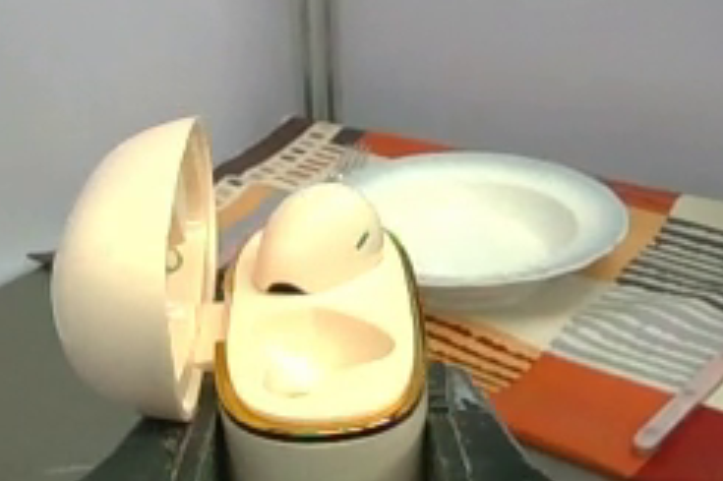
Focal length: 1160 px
The pale earbud @ (323, 237) is how far from the camera in metres? Answer: Around 0.137 m.
Please report the distance between the lens and the lid @ (134, 272). [metres] Answer: Around 0.112 m.
the pale earbud @ (323, 237), width
[metres] Answer: Around 0.014 m.
Kindly provide the distance between the pale peach charging case @ (317, 370) and the lid @ (134, 272). [metres] Answer: Around 0.022 m.
